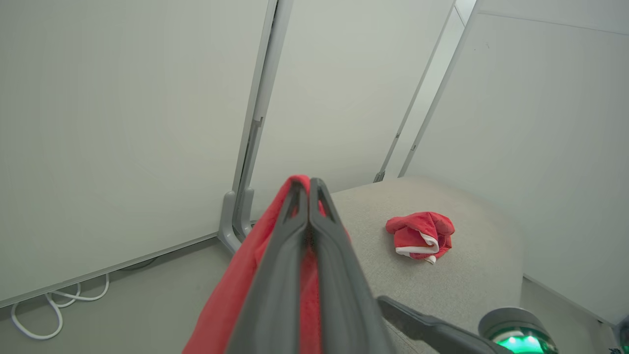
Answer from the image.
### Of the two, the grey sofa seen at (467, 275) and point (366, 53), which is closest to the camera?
grey sofa seen at (467, 275)

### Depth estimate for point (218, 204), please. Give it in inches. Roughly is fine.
32

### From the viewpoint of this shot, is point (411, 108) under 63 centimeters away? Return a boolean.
false

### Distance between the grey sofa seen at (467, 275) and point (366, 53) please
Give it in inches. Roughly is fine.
34

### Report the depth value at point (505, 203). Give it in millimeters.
1199

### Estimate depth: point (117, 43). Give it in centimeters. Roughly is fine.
44

